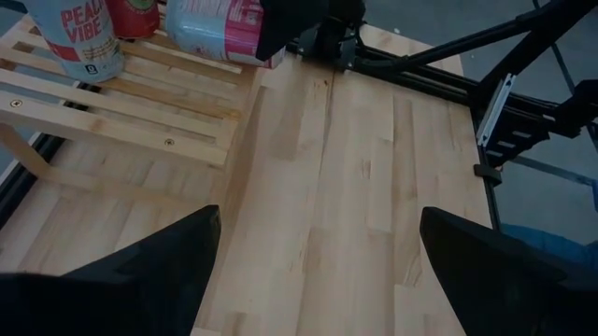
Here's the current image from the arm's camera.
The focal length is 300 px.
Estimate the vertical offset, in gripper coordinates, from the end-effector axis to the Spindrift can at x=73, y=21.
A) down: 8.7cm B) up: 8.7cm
B)
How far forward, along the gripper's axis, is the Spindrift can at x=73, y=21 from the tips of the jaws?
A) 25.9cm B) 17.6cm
B)
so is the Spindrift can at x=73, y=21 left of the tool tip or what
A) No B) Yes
B)
